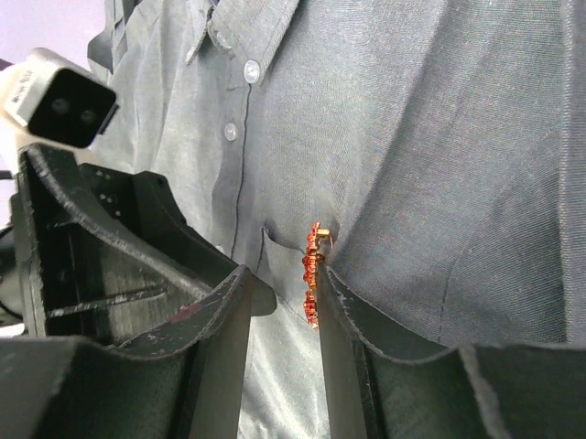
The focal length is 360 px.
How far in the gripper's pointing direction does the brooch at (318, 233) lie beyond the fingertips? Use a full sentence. In the gripper's forward direction, the gap from the tips to the brooch at (318, 233) measures 0.023 m.
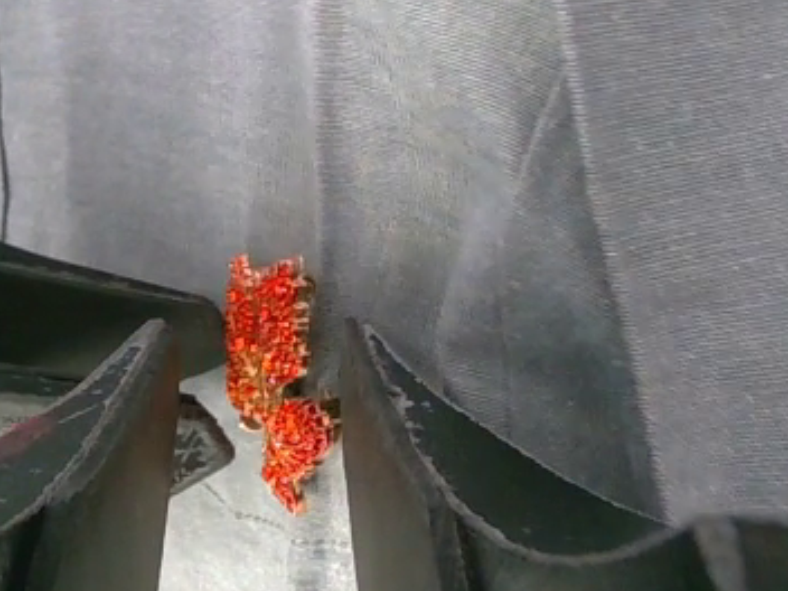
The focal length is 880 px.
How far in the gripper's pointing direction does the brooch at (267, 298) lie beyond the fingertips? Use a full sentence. In the gripper's forward direction, the gap from the tips to the brooch at (267, 298) measures 0.013 m.
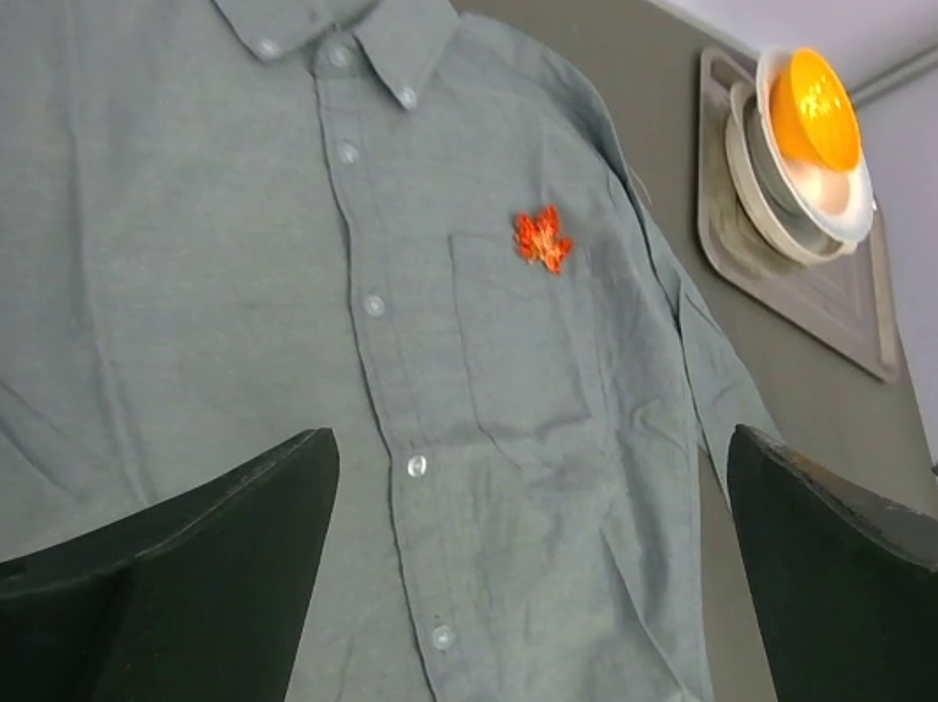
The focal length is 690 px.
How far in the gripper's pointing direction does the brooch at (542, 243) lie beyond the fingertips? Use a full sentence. In the gripper's forward direction, the gap from the tips to the brooch at (542, 243) measures 0.271 m.
